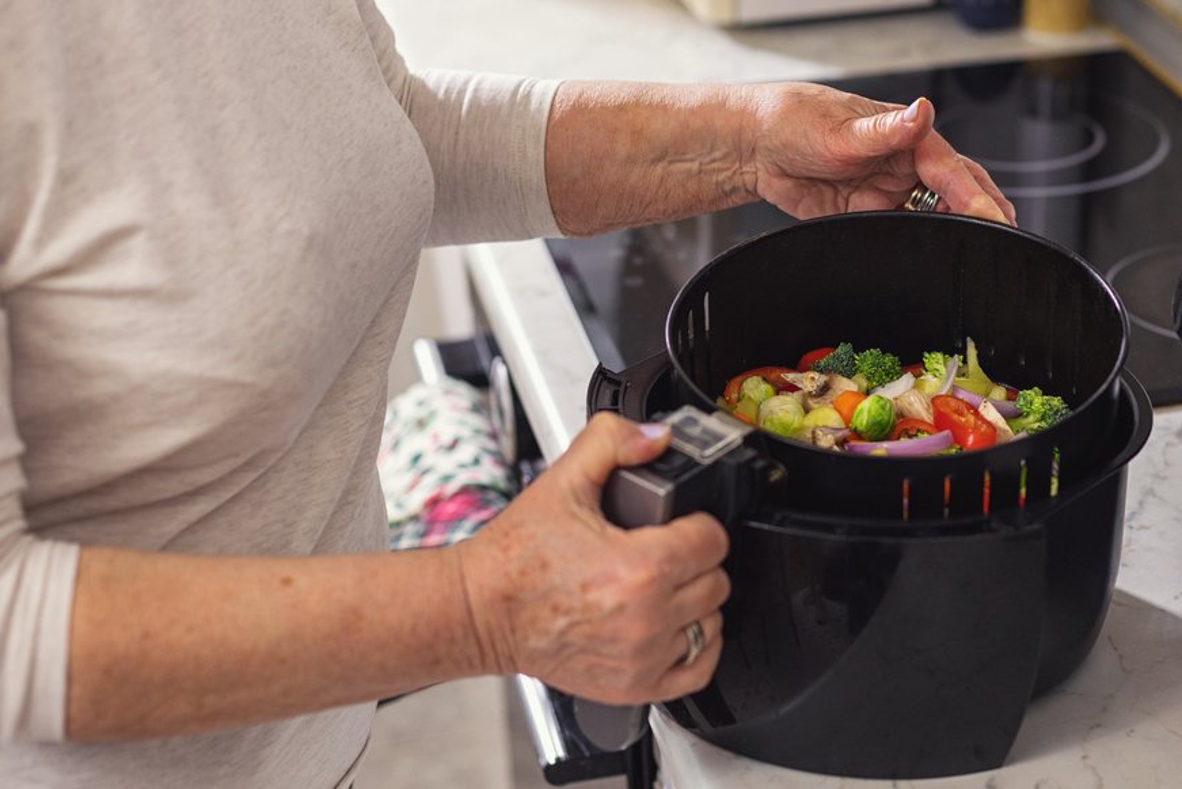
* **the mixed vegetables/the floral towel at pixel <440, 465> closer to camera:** The mixed vegetables.
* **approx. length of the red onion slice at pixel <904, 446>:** 2 in.
